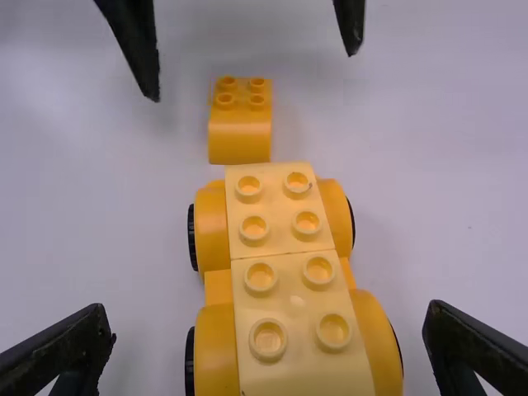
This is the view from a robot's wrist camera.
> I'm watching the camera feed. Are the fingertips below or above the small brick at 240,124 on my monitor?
below
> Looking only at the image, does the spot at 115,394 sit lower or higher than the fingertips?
lower
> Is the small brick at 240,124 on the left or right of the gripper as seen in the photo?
left
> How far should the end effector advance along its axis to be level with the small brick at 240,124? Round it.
approx. 9cm
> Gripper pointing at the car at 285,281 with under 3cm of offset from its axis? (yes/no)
yes
